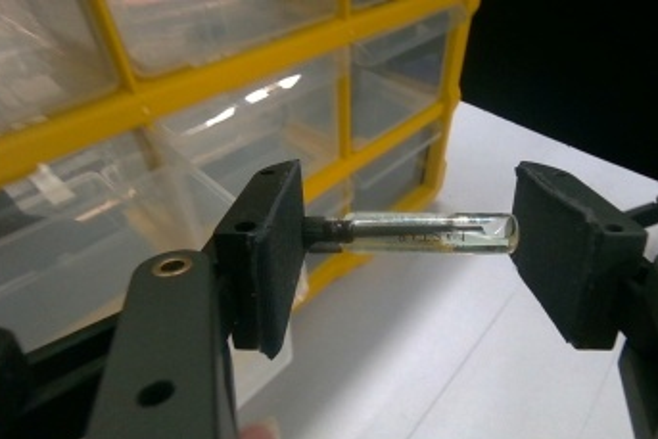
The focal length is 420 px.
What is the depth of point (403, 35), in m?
0.264
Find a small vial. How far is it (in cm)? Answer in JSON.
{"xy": [371, 232], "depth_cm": 9.2}
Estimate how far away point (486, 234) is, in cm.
9.2
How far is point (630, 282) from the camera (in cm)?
7.8
